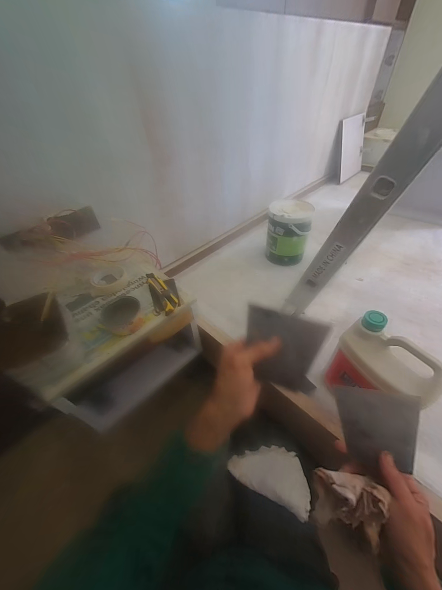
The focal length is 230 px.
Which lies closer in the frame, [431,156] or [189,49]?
[431,156]

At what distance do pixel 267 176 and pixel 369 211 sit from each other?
843mm

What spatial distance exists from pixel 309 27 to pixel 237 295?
1088 millimetres

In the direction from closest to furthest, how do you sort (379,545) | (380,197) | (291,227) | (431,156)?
(379,545), (431,156), (380,197), (291,227)

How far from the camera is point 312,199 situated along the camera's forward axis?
1448mm

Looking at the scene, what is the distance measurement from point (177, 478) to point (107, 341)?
0.961 feet

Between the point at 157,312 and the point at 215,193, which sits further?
the point at 215,193

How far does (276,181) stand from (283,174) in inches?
2.61

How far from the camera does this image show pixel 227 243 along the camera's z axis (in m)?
1.115

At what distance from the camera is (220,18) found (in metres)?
0.650

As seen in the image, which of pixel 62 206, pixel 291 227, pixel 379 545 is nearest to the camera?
pixel 379 545

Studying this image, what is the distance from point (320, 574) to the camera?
426mm

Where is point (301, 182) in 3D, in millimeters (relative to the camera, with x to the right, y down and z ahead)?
(501, -695, 1401)

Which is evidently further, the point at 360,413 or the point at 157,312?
the point at 157,312

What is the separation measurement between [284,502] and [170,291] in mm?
518

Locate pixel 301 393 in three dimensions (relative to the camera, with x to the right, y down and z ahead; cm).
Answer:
(20.2, 24.8, 56.7)

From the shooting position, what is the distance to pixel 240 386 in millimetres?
278

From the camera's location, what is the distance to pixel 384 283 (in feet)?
2.817

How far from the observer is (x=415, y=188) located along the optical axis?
1090mm

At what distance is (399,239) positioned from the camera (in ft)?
3.517

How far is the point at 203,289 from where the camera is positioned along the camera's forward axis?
2.939ft

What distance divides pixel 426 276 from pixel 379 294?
0.811ft

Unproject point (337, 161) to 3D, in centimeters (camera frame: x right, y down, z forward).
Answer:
(78.8, -90.5, 153.7)
